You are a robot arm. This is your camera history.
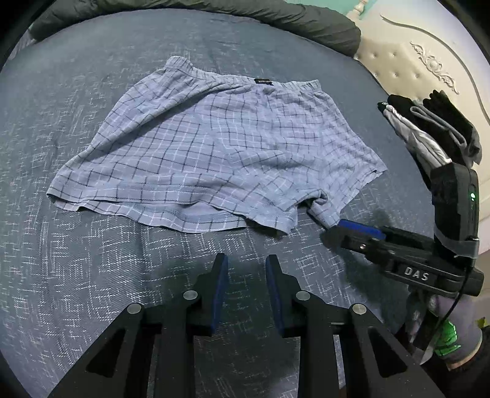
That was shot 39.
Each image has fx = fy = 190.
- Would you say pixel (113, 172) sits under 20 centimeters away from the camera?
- Yes.
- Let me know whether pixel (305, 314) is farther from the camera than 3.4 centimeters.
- Yes.
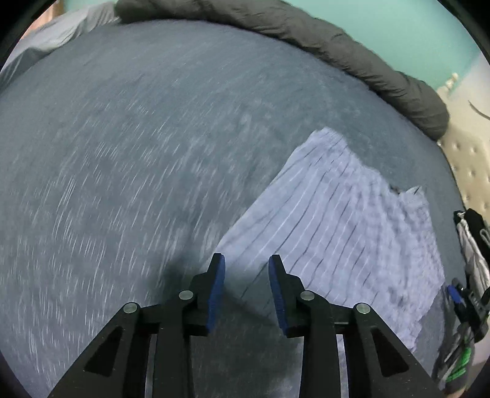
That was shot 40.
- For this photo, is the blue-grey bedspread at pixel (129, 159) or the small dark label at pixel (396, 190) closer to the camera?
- the blue-grey bedspread
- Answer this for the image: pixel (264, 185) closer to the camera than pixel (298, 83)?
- Yes.
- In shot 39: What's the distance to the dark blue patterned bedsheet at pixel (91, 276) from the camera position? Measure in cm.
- The camera is 8.9 centimeters from the dark blue patterned bedsheet at pixel (91, 276).
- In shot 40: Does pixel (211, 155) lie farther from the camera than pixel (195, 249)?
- Yes.
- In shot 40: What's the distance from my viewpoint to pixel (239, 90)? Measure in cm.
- 22.3 centimeters, roughly.
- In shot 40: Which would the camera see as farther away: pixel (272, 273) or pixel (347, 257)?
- Pixel (347, 257) is farther.
